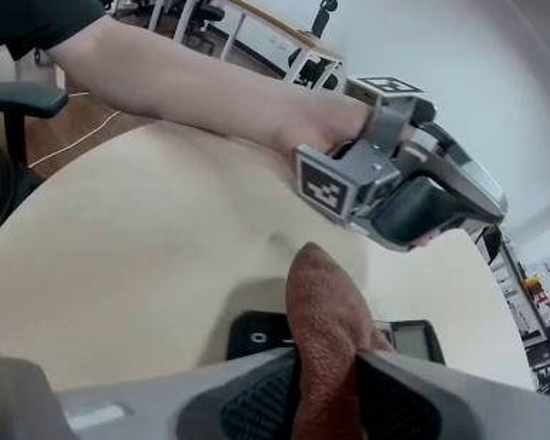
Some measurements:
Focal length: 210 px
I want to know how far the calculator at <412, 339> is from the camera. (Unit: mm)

Approximately 120 millimeters.

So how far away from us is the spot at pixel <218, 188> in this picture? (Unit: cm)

It's roughly 18.1 centimeters from the lens.

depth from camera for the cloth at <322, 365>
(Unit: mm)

The camera is 79 millimeters from the cloth at <322, 365>.

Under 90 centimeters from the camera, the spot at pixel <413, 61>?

No.

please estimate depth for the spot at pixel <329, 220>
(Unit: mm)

That's 222 millimeters.

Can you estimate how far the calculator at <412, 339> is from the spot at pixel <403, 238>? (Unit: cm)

Around 9.2 centimeters.

